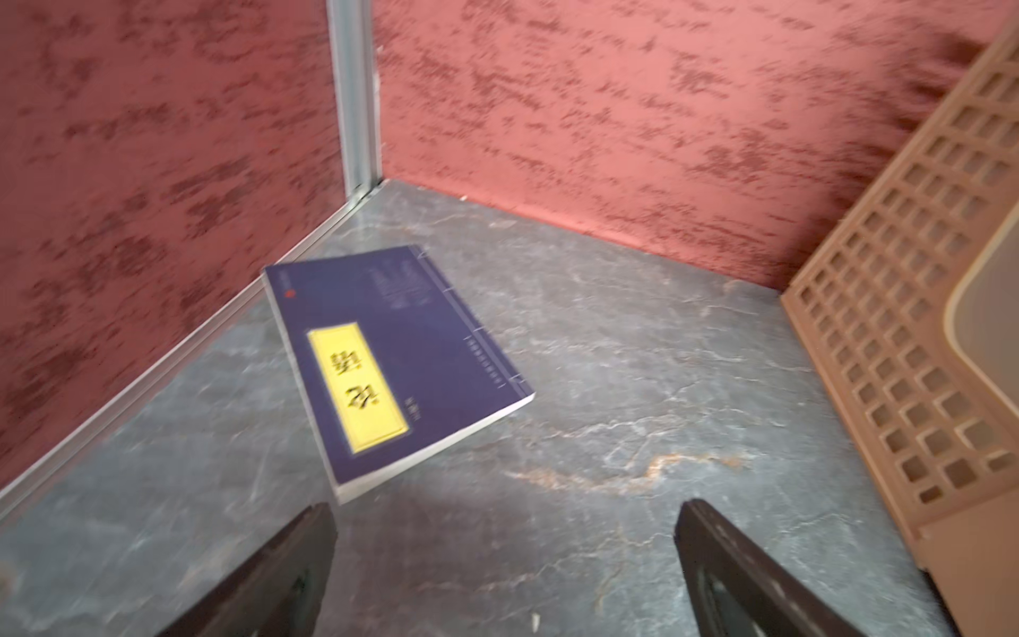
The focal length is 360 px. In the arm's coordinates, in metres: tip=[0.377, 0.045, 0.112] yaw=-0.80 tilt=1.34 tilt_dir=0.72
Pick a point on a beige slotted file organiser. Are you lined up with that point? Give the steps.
Beige slotted file organiser: at (889, 286)
Where the gripper would land if lowered straight down: (462, 618)
Offset right in the image ≈ 0.324 m
Offset up in the image ≈ 0.196 m
Image right, in the arm's axes = (cos(yaw), sin(yaw)) = (cos(-0.80), sin(-0.80)) = (0.697, -0.717)
Image up, in the arm's axes = (-sin(yaw), cos(yaw)) = (0.717, 0.697)
Move = offset right · image right + offset up · image up = 0.324 · (0.697, -0.717) + 0.196 · (0.717, 0.697) = (0.366, -0.096) m
Target = tip + move = (0.377, 0.045) + (0.366, -0.096) = (0.743, -0.051) m
Distance to move = √(0.366² + (-0.096)²) = 0.378 m
Lined up (within 0.02 m)? 0.378 ≥ 0.02, so no
